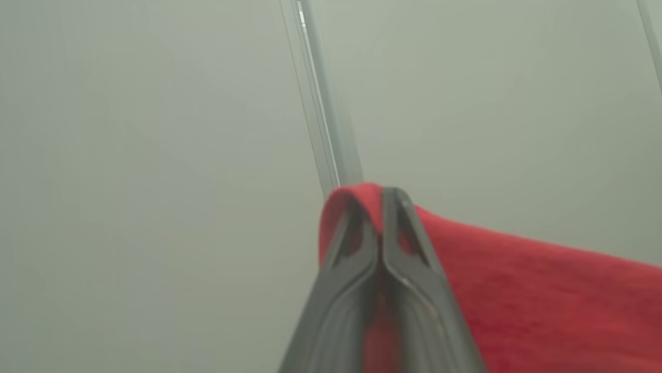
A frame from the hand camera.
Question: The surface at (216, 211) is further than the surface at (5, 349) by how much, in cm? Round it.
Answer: About 11cm

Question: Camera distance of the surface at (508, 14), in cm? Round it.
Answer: About 85cm

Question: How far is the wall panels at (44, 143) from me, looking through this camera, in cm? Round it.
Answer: About 52cm

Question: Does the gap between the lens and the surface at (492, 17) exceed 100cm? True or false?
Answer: False

